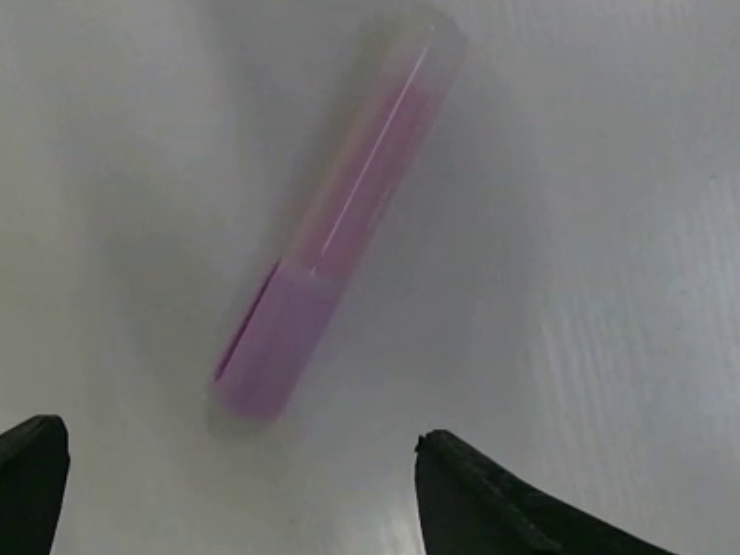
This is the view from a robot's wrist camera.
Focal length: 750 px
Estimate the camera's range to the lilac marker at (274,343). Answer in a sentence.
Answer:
Its depth is about 205 millimeters.
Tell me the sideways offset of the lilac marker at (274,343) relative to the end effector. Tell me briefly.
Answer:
7 millimeters right, roughly.
